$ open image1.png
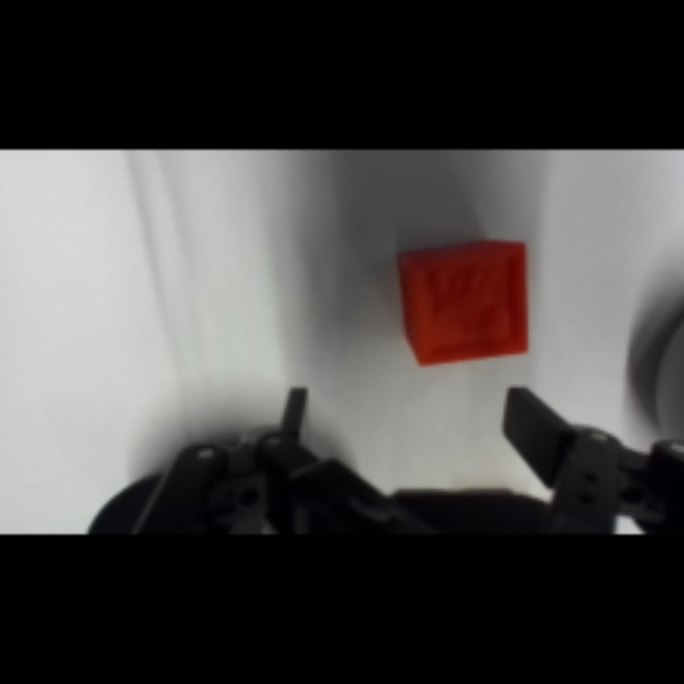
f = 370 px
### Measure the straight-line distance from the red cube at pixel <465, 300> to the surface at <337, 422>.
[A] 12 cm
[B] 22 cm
[A] 12 cm

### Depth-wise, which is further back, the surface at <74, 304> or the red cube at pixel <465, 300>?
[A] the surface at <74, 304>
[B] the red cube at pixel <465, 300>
[A] the surface at <74, 304>

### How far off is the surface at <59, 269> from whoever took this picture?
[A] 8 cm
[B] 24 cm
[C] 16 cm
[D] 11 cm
[B] 24 cm

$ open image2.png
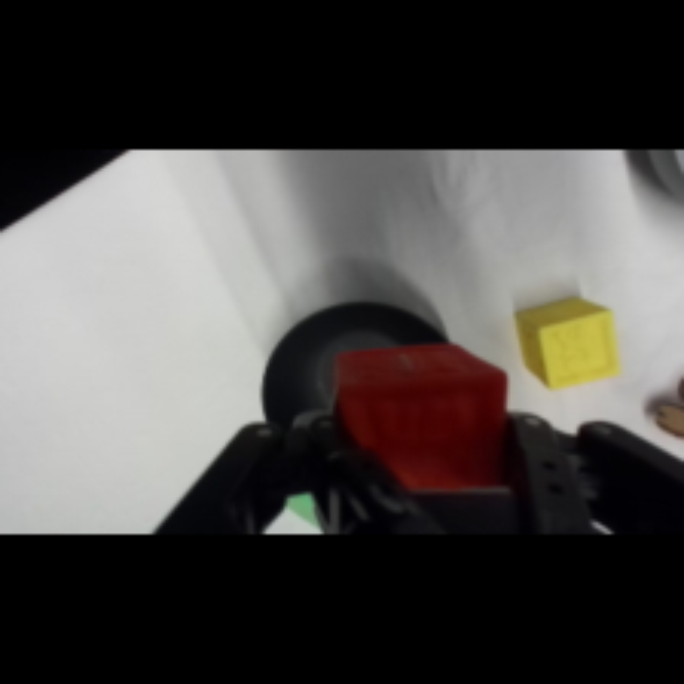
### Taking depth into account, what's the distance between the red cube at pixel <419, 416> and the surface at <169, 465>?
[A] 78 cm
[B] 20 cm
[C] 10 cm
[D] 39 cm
[D] 39 cm

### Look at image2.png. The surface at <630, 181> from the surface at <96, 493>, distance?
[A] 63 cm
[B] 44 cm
[A] 63 cm

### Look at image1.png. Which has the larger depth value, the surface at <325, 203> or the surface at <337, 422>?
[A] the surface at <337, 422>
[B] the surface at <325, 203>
[A] the surface at <337, 422>

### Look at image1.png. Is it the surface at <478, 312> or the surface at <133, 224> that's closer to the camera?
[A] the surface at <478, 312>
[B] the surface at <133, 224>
[A] the surface at <478, 312>

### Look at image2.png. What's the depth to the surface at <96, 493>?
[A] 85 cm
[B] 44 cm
[B] 44 cm

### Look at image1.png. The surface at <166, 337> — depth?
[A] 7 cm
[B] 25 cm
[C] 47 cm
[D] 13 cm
[B] 25 cm

